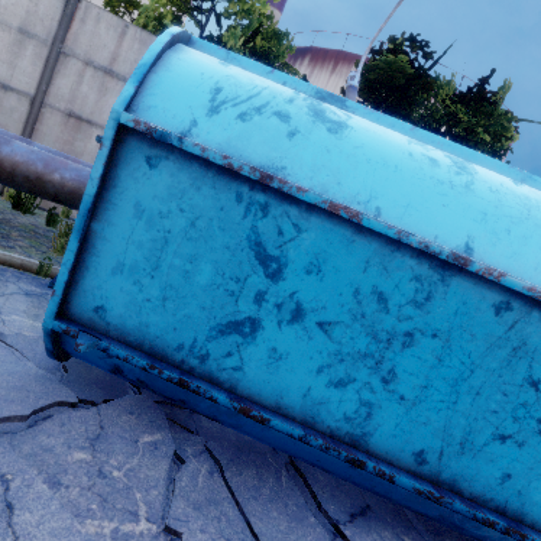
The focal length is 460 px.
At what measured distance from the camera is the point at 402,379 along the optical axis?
109 inches

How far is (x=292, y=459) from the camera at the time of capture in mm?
3663

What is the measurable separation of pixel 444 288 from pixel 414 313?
0.71 feet

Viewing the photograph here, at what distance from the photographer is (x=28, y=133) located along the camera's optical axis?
8027 mm

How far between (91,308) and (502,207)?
2595 mm

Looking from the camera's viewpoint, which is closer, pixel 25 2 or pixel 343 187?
pixel 343 187

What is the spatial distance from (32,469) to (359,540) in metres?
2.07

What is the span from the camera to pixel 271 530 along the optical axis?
2.89 metres

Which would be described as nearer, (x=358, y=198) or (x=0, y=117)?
(x=358, y=198)

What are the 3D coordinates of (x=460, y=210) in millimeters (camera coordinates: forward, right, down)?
(2682, 1102, -353)

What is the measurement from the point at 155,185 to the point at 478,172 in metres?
2.06

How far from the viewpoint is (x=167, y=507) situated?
2.77 meters

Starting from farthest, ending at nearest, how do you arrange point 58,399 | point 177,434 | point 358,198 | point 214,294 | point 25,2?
point 25,2
point 177,434
point 58,399
point 214,294
point 358,198

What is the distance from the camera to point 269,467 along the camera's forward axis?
3531 mm

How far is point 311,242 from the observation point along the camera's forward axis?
2.66 metres

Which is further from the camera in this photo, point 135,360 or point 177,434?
point 177,434

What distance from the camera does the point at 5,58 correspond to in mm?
7612

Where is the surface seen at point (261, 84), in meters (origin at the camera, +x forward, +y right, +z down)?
(3.05, -0.06, -1.25)

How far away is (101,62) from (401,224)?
744 centimetres

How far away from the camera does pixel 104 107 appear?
8.29 m

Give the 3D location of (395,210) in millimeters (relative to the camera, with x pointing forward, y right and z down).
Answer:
(2622, 709, -346)

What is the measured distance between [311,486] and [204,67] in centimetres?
301

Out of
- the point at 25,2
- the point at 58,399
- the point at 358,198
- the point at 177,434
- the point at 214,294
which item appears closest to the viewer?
the point at 358,198
